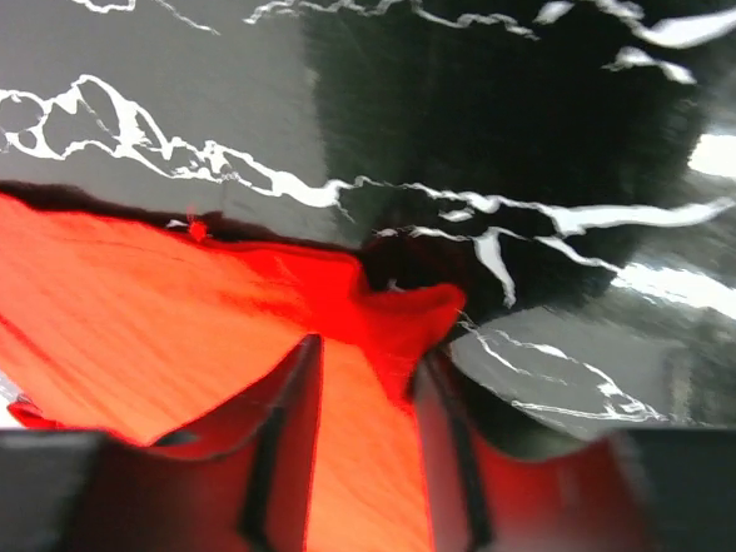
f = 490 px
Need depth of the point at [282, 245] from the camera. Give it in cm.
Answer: About 14.4 centimeters
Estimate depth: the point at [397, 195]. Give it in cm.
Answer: About 11.2 centimeters
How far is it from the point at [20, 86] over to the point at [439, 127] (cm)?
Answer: About 13.1 centimeters
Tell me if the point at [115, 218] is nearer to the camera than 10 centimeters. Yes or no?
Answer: No
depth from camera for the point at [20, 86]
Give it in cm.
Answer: About 14.6 centimeters
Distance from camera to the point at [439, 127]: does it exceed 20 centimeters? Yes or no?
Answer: No
